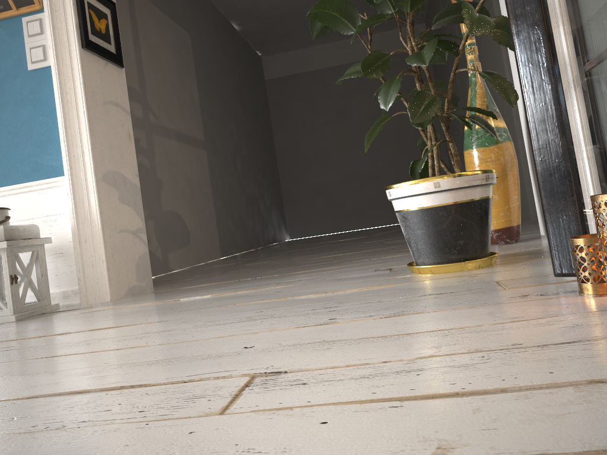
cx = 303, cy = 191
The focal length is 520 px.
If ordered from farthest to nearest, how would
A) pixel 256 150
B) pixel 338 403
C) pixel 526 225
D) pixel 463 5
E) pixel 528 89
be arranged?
pixel 256 150, pixel 526 225, pixel 463 5, pixel 528 89, pixel 338 403

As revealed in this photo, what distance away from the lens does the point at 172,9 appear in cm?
492

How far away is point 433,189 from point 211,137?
4.12 meters

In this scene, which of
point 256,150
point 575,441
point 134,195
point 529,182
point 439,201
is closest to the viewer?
point 575,441

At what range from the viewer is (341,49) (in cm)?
832

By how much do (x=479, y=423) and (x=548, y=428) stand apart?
62 mm

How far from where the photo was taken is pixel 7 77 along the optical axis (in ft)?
8.25

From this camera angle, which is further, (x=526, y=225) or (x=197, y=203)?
(x=197, y=203)

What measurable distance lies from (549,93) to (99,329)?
1.34 meters

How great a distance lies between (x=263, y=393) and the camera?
0.69 metres

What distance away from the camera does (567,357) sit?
65 centimetres

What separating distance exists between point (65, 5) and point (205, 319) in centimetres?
180

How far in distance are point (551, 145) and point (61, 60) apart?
7.07ft

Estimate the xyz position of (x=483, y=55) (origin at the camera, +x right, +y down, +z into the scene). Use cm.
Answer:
(146, -109, 423)

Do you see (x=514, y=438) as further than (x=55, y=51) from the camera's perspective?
No

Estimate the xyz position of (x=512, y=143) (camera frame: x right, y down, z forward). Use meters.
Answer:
(0.89, -0.20, 2.23)

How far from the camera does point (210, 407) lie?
2.19 feet

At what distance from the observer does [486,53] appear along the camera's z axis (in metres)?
4.13

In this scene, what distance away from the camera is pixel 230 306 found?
159cm

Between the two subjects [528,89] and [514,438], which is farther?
[528,89]

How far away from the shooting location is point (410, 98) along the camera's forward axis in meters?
8.10

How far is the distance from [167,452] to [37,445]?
0.19m

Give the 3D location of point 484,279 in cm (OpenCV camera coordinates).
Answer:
(47, 23, 138)
